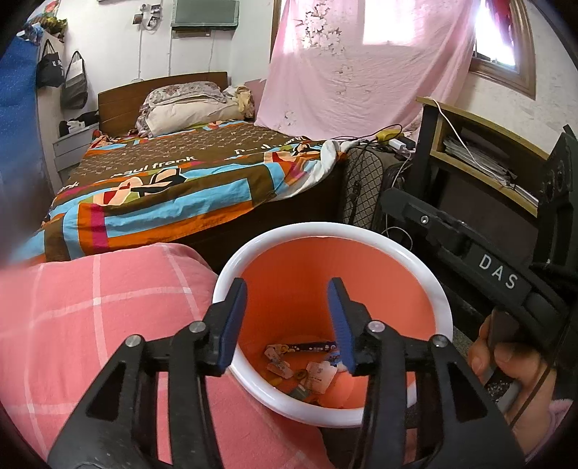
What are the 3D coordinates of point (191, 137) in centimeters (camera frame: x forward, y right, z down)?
(122.0, -58.4, -58.0)

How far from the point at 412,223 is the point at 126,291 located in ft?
0.815

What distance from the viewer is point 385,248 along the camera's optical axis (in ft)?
0.973

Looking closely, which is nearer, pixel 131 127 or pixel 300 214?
pixel 300 214

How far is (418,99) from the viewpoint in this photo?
1.355ft

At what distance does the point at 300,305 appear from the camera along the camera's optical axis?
0.389 m

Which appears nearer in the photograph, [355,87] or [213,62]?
[355,87]

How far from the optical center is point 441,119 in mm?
398

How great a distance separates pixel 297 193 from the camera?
62.7cm

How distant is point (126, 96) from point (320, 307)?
2347mm

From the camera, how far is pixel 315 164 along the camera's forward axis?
0.678 m

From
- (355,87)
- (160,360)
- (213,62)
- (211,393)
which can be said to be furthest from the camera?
(213,62)

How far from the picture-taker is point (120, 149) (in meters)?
1.121

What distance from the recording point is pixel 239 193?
21.85 inches

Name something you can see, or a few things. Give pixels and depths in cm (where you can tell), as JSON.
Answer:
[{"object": "pink curtain", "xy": [361, 72], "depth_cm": 84.3}, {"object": "pink checked bedspread", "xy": [90, 307]}, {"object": "colourful quilt", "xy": [188, 180], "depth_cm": 51.9}]

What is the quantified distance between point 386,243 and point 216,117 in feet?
5.865

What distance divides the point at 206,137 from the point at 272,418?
1.356 metres

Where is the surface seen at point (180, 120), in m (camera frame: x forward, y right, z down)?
(1.444, -0.808, -0.854)
